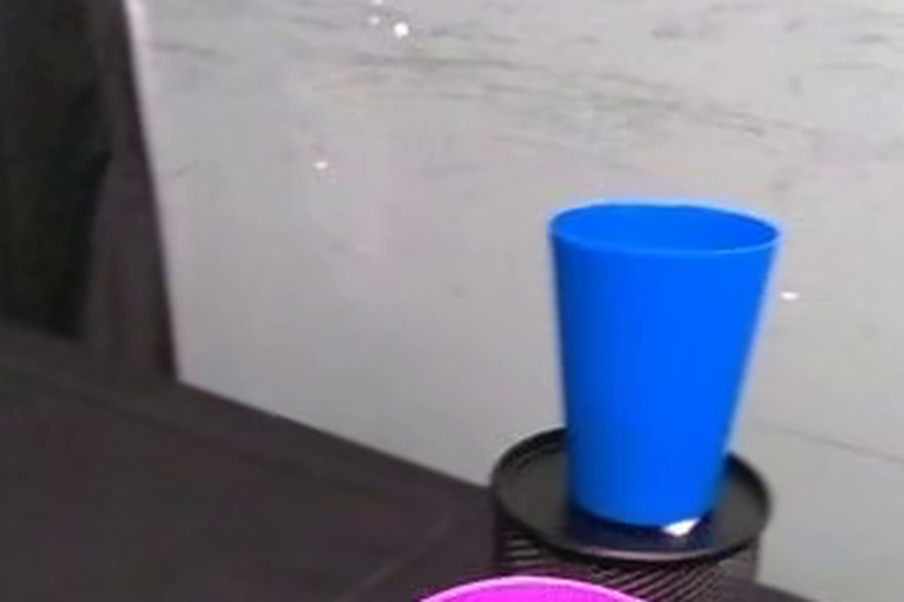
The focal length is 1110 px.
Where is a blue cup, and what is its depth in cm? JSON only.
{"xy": [660, 282], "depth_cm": 28.2}
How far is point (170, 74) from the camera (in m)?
1.01
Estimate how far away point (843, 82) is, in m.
0.65
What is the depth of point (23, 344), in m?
0.71
